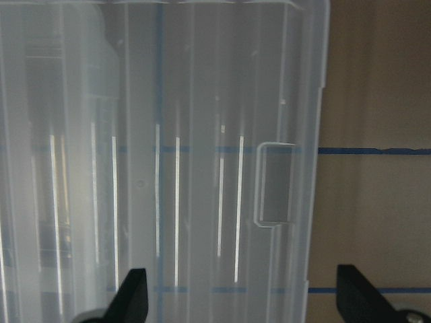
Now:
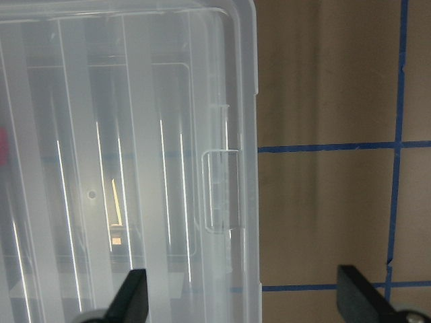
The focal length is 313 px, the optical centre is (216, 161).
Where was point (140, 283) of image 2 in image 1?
on the gripper
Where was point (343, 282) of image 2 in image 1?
on the gripper
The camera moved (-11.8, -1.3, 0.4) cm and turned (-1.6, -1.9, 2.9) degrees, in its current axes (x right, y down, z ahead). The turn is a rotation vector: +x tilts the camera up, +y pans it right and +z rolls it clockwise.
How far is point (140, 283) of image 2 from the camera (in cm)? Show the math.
Match in image 1: it moves with the camera, so can't triangulate
Depth: about 13.3 cm
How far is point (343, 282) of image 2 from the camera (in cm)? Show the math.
Match in image 1: it moves with the camera, so can't triangulate
Depth: about 13.7 cm
